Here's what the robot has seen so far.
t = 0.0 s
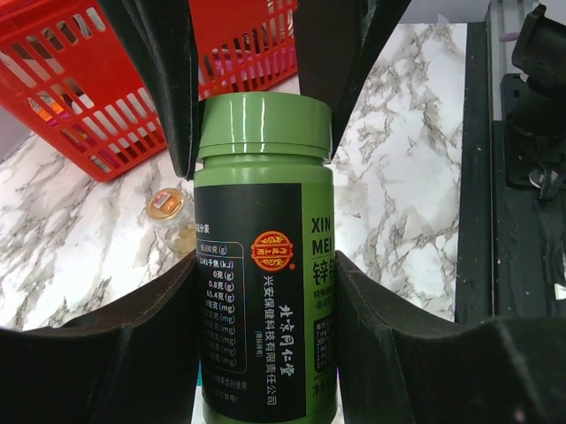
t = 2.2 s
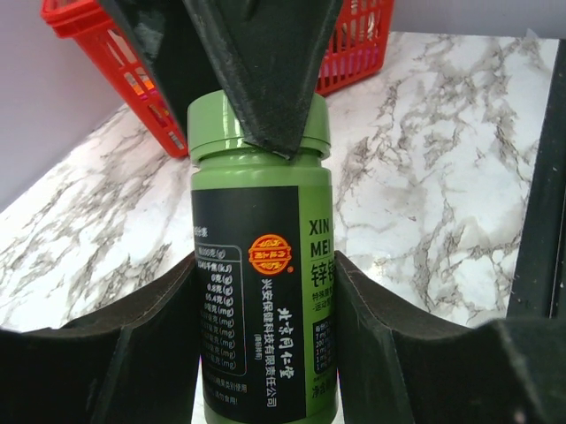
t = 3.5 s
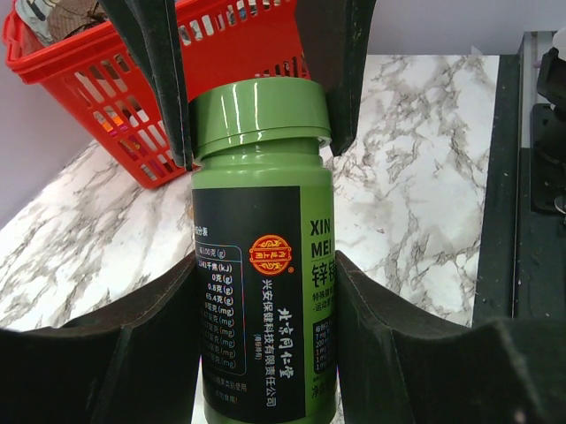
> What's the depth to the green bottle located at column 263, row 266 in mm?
101 mm.
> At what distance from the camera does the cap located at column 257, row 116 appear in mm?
98 mm.
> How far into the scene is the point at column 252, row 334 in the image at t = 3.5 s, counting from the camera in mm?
102 mm.
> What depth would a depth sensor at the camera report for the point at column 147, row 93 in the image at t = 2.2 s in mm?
438 mm.
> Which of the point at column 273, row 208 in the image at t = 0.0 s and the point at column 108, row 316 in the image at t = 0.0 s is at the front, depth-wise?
The point at column 108, row 316 in the image at t = 0.0 s.
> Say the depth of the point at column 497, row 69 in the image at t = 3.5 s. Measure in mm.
574 mm.
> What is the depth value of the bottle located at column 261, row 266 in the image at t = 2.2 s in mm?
101 mm.
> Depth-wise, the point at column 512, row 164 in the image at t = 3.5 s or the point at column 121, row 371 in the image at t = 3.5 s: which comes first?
The point at column 121, row 371 in the image at t = 3.5 s.
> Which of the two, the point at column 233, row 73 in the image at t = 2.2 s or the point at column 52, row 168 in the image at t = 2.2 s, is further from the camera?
The point at column 52, row 168 in the image at t = 2.2 s.
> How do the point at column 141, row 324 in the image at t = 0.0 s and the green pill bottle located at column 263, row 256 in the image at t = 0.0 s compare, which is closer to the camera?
The point at column 141, row 324 in the image at t = 0.0 s.
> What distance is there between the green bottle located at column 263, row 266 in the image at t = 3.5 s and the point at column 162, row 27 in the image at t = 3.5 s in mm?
68 mm.
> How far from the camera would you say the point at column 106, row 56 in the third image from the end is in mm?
377 mm.
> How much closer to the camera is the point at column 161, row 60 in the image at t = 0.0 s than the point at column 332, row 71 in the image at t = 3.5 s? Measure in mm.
24 mm.
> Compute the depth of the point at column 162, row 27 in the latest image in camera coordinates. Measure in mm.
86 mm.
